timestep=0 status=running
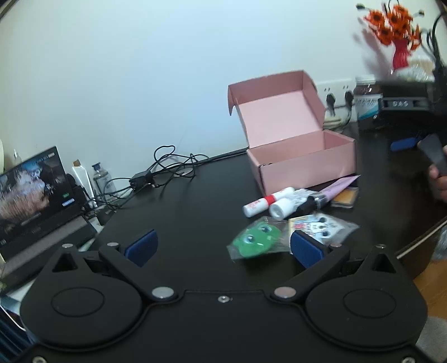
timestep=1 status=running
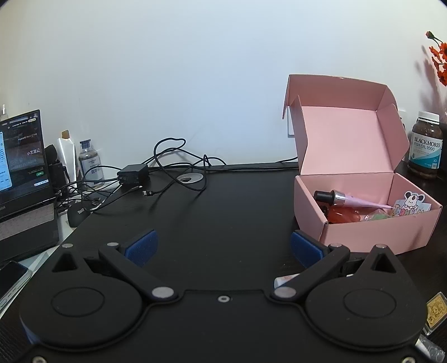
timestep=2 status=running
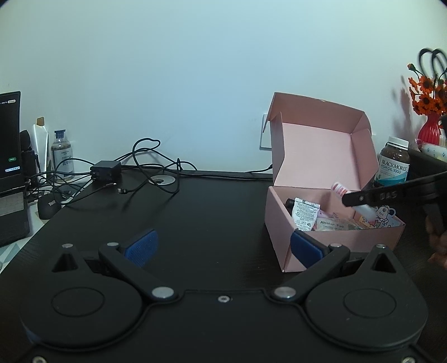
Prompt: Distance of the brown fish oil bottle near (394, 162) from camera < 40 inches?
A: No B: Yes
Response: B

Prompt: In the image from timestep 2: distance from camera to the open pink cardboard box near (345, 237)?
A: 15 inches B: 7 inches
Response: B

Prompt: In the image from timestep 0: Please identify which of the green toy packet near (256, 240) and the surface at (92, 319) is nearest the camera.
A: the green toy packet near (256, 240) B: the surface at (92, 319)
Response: B

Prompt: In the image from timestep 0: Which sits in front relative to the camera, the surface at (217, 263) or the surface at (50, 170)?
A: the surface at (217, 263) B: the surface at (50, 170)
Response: A

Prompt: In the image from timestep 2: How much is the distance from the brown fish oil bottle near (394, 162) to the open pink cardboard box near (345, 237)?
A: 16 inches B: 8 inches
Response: A

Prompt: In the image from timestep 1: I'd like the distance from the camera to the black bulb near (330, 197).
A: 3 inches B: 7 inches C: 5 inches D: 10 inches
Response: D

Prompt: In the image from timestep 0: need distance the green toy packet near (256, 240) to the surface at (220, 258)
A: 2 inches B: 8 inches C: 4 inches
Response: A

